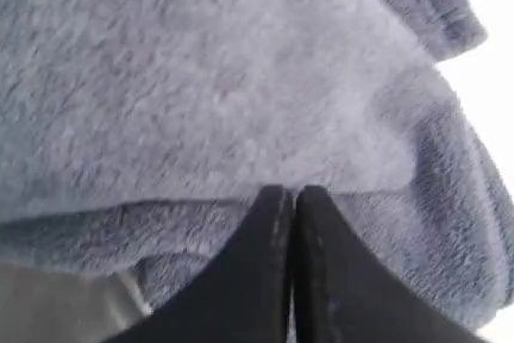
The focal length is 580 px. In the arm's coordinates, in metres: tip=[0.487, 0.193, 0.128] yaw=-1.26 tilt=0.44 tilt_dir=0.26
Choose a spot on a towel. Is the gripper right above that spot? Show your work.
Towel: at (180, 36)
Where the gripper would land: (275, 198)
Offset right in the image ~ -0.028 m
Offset up in the image ~ 0.050 m
Image right, in the arm's axes = (cos(yaw), sin(yaw)) = (cos(-1.26), sin(-1.26)) = (0.306, -0.952)
Image up, in the arm's axes = (-sin(yaw), cos(yaw)) = (0.952, 0.306)
Move = offset right * image right + offset up * image up = -0.028 * (0.306, -0.952) + 0.050 * (0.952, 0.306) = (0.039, 0.042) m
New position = tip + move = (0.487, 0.193) + (0.039, 0.042) = (0.526, 0.235) m
Distance to move = sqrt(0.039**2 + 0.042**2) = 0.057 m
Lined up (within 0.02 m)? 0.057 >= 0.02, so no
